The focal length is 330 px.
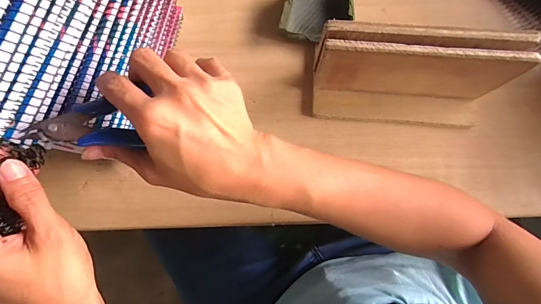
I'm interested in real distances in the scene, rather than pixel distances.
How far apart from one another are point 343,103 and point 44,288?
1.049 ft

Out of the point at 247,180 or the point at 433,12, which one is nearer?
the point at 247,180

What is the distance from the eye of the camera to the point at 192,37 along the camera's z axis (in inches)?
16.37

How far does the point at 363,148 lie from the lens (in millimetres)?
389

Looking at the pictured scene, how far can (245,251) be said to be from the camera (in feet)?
1.765

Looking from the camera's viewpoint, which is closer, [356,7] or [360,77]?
[360,77]

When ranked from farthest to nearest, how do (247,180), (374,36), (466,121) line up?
(466,121), (374,36), (247,180)

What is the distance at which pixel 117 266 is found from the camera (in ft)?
3.831

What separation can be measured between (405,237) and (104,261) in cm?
114.8

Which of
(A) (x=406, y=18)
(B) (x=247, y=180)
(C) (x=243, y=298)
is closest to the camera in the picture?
(B) (x=247, y=180)

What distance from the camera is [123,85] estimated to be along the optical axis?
213mm

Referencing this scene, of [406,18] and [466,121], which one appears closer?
[466,121]

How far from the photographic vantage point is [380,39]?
0.986 ft

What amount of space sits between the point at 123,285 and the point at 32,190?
1.097m

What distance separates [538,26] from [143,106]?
1.572 ft

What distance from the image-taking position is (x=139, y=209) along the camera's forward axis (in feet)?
1.268

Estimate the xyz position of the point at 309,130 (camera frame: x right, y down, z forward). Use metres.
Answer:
(0.048, -0.027, 0.394)

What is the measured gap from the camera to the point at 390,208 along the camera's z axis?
25.4 centimetres

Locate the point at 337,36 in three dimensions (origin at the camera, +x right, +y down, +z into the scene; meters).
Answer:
(0.063, -0.109, 0.305)

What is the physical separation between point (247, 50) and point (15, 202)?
290mm

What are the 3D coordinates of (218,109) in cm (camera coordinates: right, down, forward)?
(-3.4, -2.9, 21.9)

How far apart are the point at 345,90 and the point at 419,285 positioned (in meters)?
0.263

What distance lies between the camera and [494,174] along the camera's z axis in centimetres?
39.2
